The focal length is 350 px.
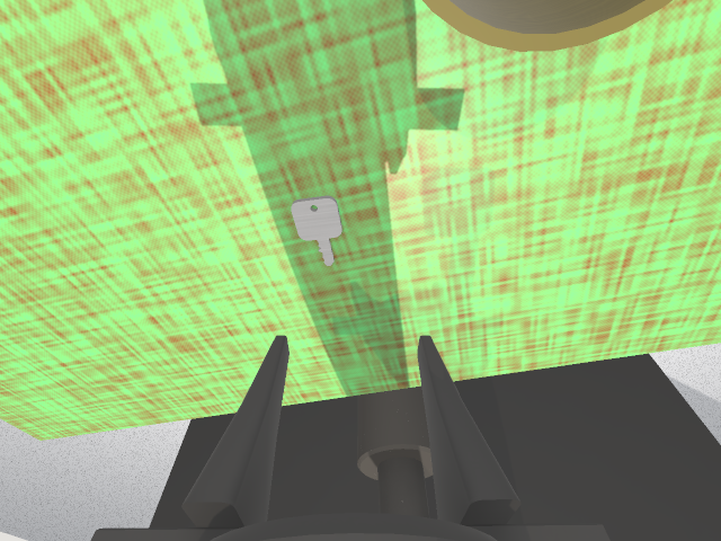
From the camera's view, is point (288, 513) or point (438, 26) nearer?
point (438, 26)

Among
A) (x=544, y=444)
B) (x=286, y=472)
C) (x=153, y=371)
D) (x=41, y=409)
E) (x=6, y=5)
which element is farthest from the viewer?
(x=286, y=472)

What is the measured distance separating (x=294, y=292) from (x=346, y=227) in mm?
63

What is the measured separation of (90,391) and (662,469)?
596 mm

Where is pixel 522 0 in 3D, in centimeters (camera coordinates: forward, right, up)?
(8.9, 4.1, 6.9)

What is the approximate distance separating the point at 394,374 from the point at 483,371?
74mm

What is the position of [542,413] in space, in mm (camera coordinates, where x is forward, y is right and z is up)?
(468, 245, -192)

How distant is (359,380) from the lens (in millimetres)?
298

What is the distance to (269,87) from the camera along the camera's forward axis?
0.508 ft

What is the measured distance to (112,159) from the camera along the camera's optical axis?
17.6 cm

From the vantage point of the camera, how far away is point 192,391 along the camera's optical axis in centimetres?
30.9

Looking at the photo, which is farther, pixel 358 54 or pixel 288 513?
pixel 288 513

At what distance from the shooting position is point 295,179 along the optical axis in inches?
7.19

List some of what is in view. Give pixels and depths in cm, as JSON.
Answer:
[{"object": "key", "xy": [318, 222], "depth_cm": 19.6}]

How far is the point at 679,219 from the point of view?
7.79 inches

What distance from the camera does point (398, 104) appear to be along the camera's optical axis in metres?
0.159

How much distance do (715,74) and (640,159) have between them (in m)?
0.040

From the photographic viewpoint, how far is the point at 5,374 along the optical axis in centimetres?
29.3
